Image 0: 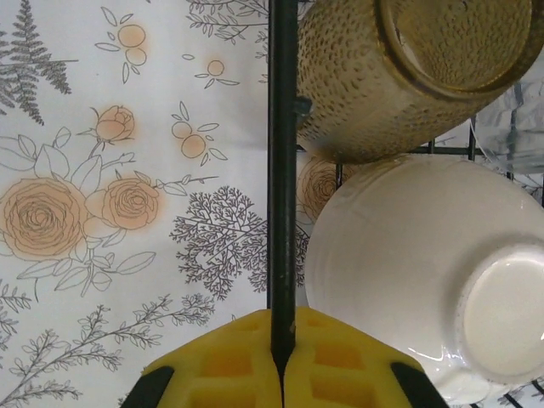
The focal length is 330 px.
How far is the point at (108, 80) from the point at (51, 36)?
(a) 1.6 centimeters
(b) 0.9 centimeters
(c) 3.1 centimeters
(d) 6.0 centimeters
c
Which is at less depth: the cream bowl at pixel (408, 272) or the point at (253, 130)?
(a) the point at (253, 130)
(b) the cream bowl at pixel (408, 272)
b
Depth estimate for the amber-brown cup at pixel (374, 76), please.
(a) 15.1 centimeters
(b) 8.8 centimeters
b
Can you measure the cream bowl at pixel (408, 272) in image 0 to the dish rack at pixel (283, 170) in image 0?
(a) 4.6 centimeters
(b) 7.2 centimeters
b
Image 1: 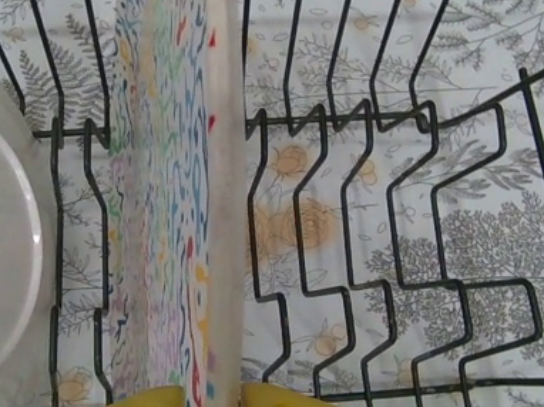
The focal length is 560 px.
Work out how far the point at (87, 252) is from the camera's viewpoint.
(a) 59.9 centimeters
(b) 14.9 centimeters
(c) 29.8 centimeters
c
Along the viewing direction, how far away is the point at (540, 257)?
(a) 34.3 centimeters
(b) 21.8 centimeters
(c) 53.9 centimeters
a
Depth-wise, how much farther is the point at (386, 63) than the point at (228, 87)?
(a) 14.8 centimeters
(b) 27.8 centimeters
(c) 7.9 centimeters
b
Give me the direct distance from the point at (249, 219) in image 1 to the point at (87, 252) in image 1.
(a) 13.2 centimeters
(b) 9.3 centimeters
b
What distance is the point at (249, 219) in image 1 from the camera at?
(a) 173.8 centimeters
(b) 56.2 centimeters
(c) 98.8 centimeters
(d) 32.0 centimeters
d
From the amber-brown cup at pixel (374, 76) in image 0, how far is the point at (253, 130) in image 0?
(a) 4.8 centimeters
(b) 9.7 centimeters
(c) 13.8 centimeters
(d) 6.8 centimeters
b
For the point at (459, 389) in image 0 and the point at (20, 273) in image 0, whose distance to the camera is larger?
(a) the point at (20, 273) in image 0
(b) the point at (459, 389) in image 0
a
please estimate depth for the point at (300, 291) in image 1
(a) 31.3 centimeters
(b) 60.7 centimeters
a
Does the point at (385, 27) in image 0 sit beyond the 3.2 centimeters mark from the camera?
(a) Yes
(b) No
a
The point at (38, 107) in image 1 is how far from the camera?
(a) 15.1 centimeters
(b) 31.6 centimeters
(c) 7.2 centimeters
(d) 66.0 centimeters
b
